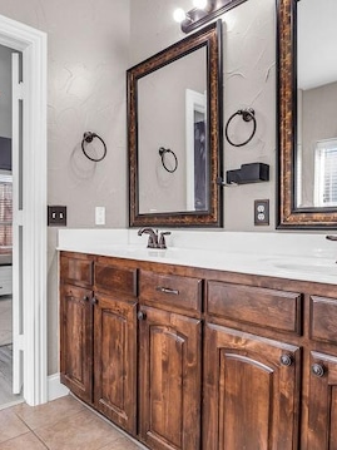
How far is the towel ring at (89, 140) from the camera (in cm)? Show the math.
Edges: (94, 132), (94, 162)
Real span ≈ 18.8 cm
Span in pixels = 162 - 132 = 30 px
Focal length ≈ 360 px
Depth = focal length * real span / span in pixels = 360 * 18.8 / 30 = 225.6 cm
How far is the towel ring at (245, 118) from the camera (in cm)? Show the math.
Edges: (239, 109), (239, 147)
Real span ≈ 18.5 cm
Span in pixels = 147 - 109 = 38 px
Depth = focal length * real span / span in pixels = 360 * 18.5 / 38 = 175.3 cm
